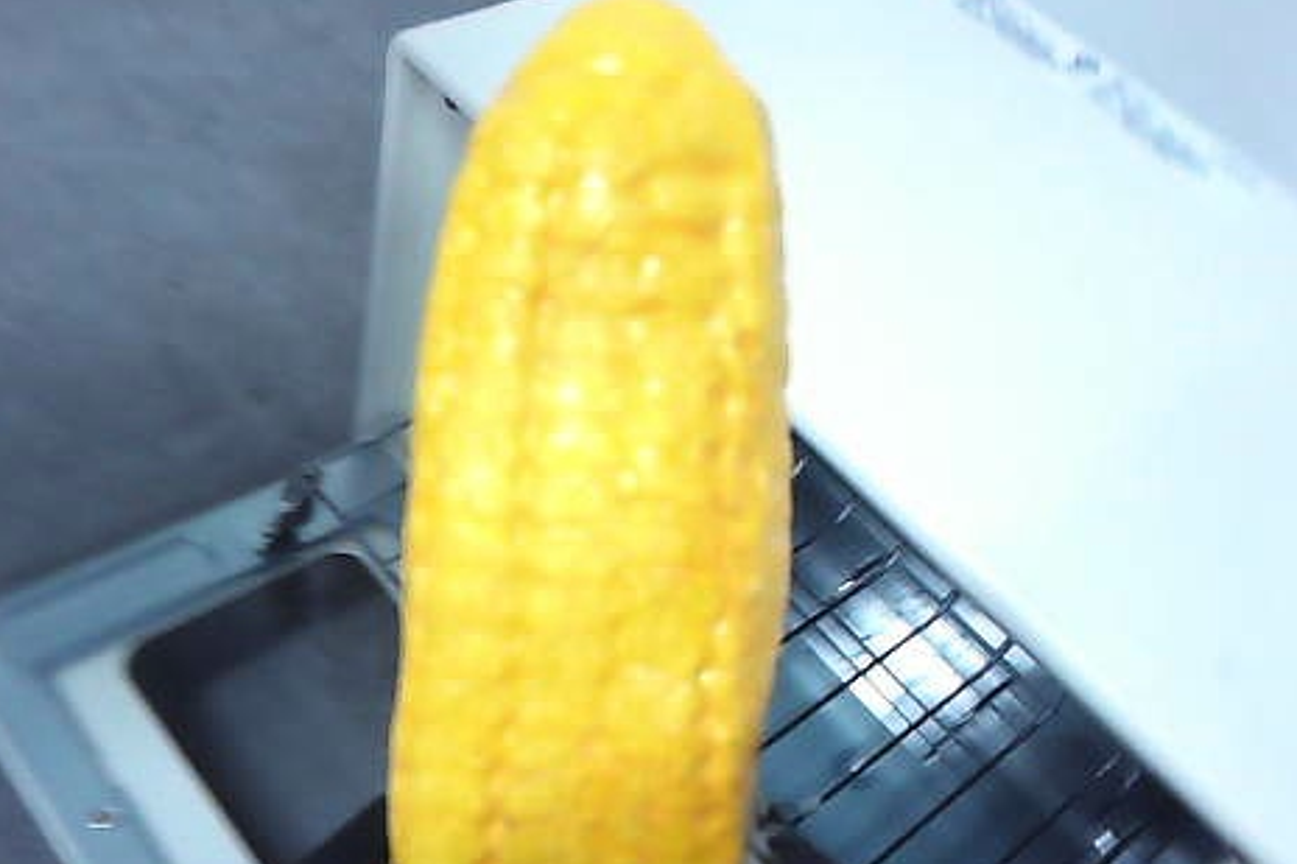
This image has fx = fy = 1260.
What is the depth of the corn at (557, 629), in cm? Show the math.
True size ≈ 3.2 cm
Opposite edges: (400, 620), (780, 644)
Size in pixels = √((780 - 400)² + (644 - 620)²) = 381 px
Depth = focal length · true size / size in pixels = 1260 · 3.2 / 381 = 10.6 cm
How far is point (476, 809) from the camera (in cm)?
10.3
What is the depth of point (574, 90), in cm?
9.7
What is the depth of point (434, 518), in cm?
10.2
